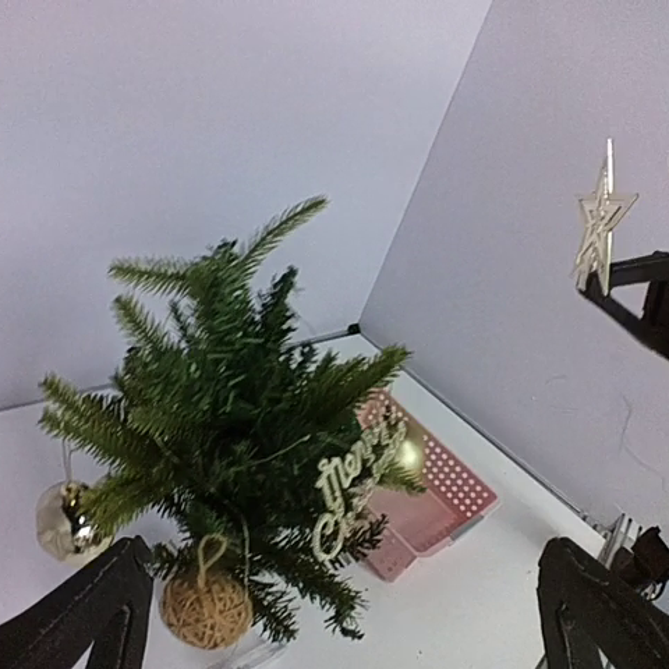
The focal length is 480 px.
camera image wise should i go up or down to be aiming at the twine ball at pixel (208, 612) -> down
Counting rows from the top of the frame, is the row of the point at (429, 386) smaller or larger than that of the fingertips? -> smaller
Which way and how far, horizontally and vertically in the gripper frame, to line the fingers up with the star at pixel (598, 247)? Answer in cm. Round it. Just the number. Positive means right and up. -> (+15, +2)
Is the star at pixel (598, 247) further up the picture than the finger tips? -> yes
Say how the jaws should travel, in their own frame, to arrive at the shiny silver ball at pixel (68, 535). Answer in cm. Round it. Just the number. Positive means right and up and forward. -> (-17, -13, +10)
